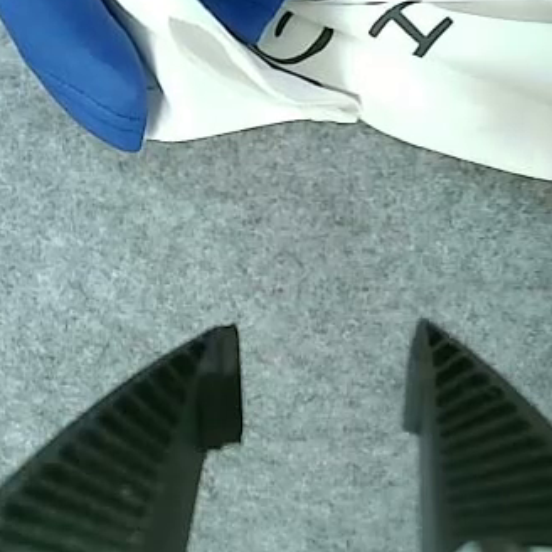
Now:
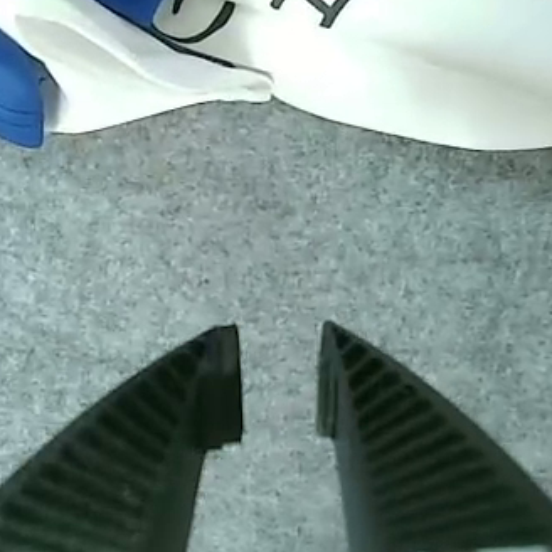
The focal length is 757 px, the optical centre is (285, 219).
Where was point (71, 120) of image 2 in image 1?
[168, 129]
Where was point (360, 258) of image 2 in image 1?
[429, 278]
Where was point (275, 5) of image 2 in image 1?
[372, 33]
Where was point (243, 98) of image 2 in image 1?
[331, 118]
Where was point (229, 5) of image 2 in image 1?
[328, 32]
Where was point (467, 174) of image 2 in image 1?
[538, 204]
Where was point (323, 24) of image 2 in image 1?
[417, 53]
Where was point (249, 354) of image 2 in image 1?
[315, 363]
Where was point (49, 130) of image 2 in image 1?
[147, 137]
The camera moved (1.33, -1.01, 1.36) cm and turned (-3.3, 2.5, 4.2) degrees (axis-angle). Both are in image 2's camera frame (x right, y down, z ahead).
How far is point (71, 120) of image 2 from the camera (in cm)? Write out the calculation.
Same point in image 1: (168, 129)
Lens distortion: small
With the camera's turn undone = (168, 129) rotated by (3.3, -2.5, -4.2) degrees = (125, 94)
Disparity in x = 125 - 71 = 54 px
Pixels from centre = 125 - 285 = -160 px
Depth = (focal length * move right - pixels from centre * move ahead) / disparity = (757 * 1.33 - (-160) * 1.36) / 54 = (1006.81 - (-217.6)) / 54 = 1224.41 / 54 = 22.7 cm
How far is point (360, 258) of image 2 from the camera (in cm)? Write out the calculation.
Same point in image 1: (429, 278)
Lens distortion: small
With the camera's turn undone = (429, 278) rotated by (3.3, -2.5, -4.2) degrees = (397, 225)
Disparity in x = 397 - 360 = 37 px
Pixels from centre = 397 - 285 = 112 px
Depth = (focal length * move right - pixels from centre * move ahead) / disparity = (757 * 1.33 - 112 * 1.36) / 37 = (1006.81 - 152.32) / 37 = 854.49 / 37 = 23.1 cm
